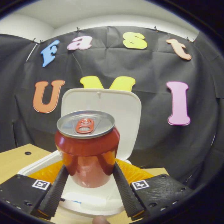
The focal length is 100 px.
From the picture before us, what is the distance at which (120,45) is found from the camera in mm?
599

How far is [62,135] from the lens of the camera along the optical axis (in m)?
0.08

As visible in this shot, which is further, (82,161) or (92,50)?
(92,50)

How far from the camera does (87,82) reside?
0.62 m

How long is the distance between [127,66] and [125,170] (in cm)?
65.3

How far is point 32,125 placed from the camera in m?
0.65

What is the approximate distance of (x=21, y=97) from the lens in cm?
64.3

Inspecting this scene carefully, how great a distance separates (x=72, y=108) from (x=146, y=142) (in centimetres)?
48.4

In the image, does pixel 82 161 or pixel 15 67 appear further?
pixel 15 67

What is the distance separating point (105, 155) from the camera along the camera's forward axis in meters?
0.08

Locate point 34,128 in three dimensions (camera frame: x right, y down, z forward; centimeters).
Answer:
(-65.7, 16.4, 64.6)

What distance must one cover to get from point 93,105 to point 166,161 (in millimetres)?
639

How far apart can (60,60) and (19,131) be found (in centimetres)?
90.3

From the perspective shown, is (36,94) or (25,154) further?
(36,94)

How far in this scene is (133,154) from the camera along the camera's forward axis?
21.51 inches

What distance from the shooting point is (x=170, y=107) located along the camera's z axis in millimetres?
515

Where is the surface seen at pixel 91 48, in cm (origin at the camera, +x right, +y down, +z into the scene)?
(-13.3, -59.1, 63.4)
